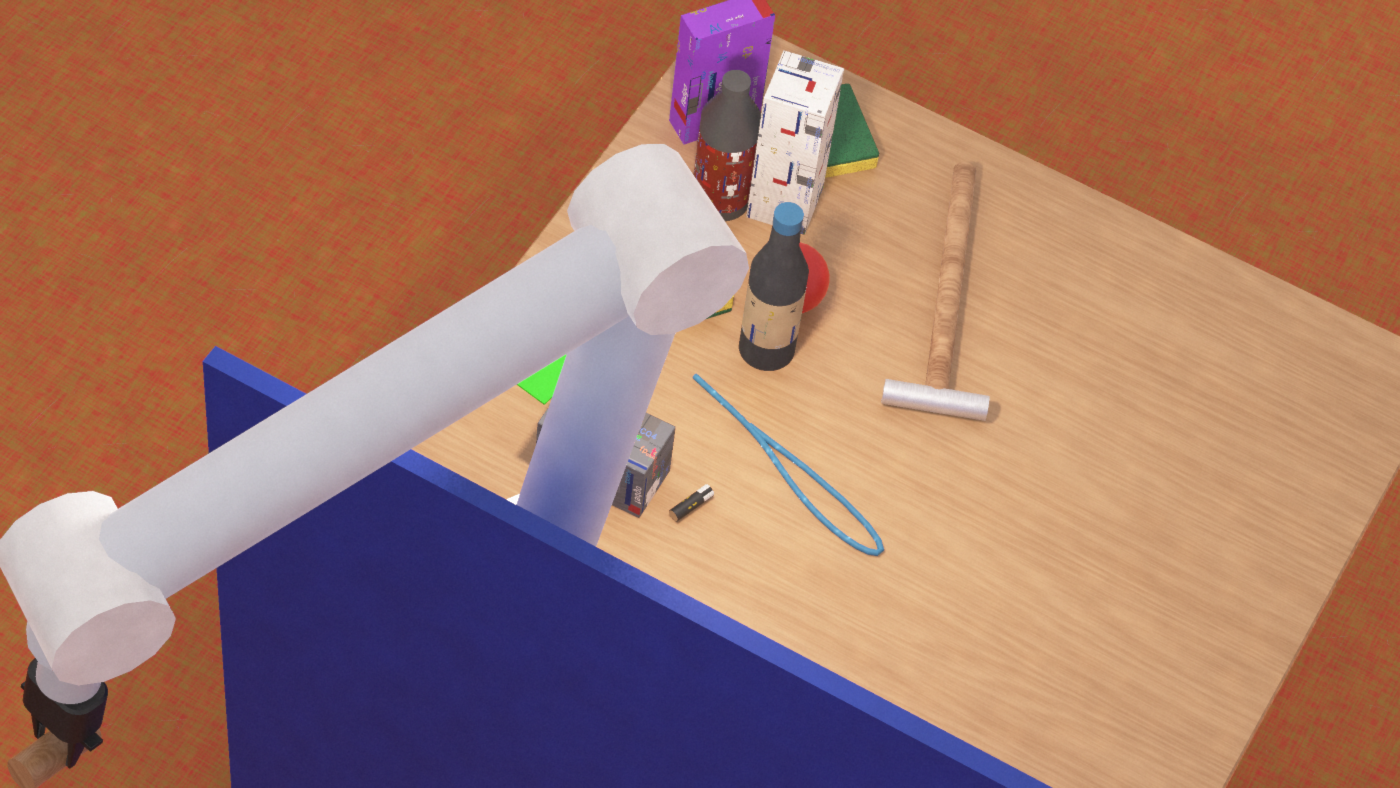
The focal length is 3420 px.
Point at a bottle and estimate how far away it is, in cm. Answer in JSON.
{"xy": [728, 145], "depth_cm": 359.9}
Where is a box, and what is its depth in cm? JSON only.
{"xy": [717, 54], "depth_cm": 365.6}
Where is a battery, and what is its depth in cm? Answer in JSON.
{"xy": [691, 502], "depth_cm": 347.7}
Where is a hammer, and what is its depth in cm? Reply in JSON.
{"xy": [945, 318], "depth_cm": 362.2}
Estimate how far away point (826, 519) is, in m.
3.487
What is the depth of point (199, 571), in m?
2.842
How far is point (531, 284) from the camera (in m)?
2.840
